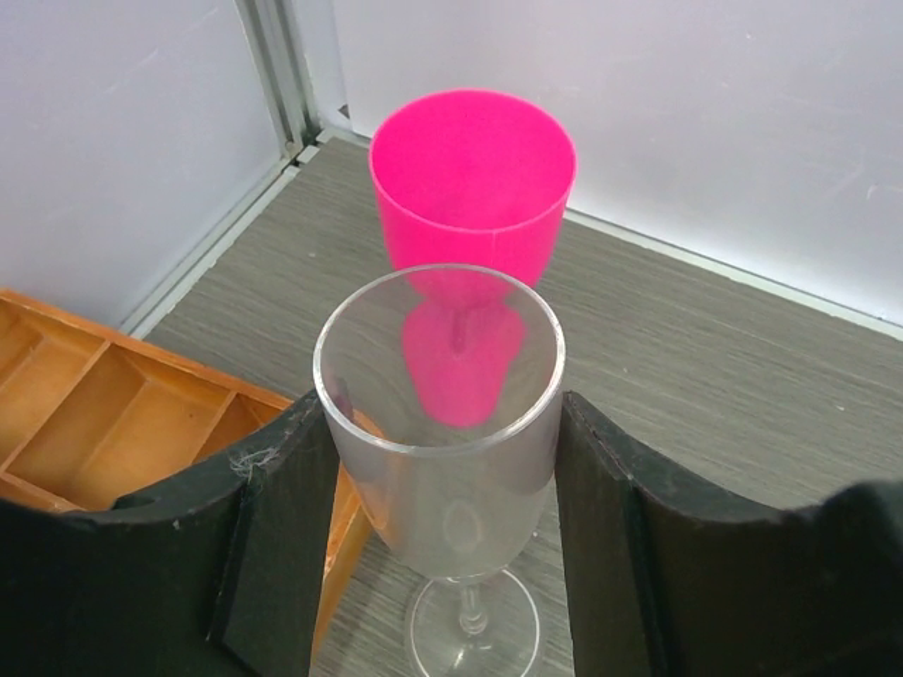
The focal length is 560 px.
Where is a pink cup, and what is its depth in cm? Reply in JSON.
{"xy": [471, 165], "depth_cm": 26.2}
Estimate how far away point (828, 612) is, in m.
0.043
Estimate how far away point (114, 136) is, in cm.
35.9
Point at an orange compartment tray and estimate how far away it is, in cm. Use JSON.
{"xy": [89, 394], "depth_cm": 30.6}
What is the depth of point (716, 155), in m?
0.358
